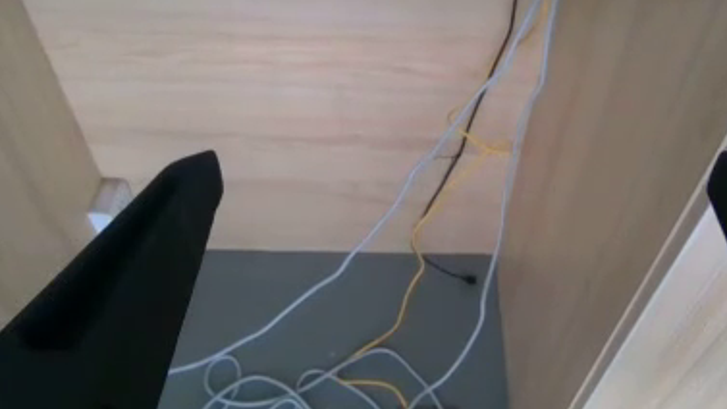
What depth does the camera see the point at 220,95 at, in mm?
About 1063 mm from the camera.

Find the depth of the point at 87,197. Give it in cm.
Roughly 116.4 cm from the viewpoint.

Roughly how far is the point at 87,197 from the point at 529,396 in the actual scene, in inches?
About 31.7 in.

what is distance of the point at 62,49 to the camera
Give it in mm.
The camera is 1019 mm from the point at 62,49.

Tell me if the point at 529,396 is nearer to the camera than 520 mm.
No.

